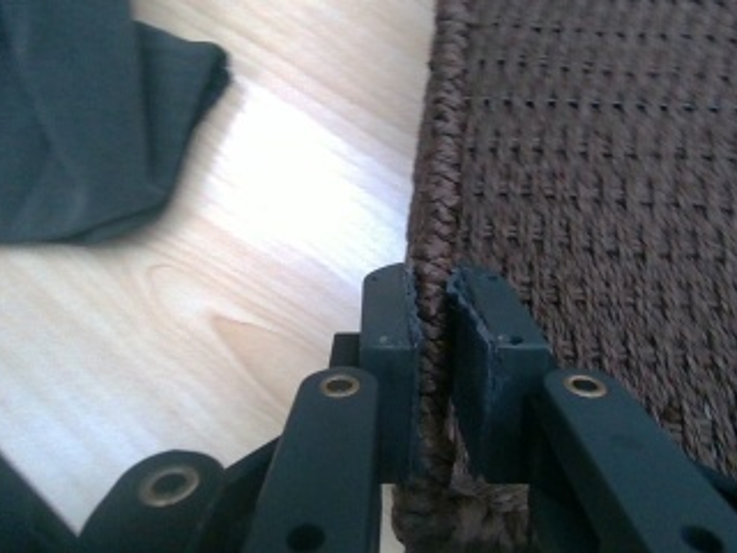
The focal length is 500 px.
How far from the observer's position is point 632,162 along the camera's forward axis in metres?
0.22

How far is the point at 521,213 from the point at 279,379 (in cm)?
12.7

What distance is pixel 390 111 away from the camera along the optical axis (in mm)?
262

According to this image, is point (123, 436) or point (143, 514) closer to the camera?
point (143, 514)

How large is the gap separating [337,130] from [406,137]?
3.6 centimetres

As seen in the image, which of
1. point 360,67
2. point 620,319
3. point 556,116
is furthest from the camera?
point 360,67

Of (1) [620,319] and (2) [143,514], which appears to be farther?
(1) [620,319]

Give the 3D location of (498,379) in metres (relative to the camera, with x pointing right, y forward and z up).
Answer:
(0.020, 0.077, -0.016)

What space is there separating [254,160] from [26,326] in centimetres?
13.4

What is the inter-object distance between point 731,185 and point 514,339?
19.7cm

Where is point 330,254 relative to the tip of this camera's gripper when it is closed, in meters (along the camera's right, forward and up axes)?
(-0.031, 0.127, 0.017)

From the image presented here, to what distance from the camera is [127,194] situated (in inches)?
9.04

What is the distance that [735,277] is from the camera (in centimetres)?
19.8

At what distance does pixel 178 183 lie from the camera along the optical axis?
259mm

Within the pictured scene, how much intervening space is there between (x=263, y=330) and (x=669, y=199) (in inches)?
7.39

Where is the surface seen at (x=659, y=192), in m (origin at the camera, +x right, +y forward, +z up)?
(0.127, 0.212, 0.037)

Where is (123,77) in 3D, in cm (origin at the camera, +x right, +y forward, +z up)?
(-11.3, 23.4, 9.2)

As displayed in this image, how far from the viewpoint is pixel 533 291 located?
7.92 inches

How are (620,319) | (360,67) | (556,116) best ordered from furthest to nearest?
(360,67) → (556,116) → (620,319)

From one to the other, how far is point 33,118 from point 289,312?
0.18 meters

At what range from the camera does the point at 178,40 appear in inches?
10.35

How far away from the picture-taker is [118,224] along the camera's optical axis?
9.15 inches

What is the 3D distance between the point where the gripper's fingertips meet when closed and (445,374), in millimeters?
17

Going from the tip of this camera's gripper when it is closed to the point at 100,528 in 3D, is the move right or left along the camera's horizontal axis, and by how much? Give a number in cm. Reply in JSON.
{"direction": "left", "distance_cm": 4.0}

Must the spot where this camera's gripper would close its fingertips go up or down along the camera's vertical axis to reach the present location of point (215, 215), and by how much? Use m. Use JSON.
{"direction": "up", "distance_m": 0.037}

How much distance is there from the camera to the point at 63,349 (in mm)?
235

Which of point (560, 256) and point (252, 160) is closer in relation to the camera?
point (560, 256)
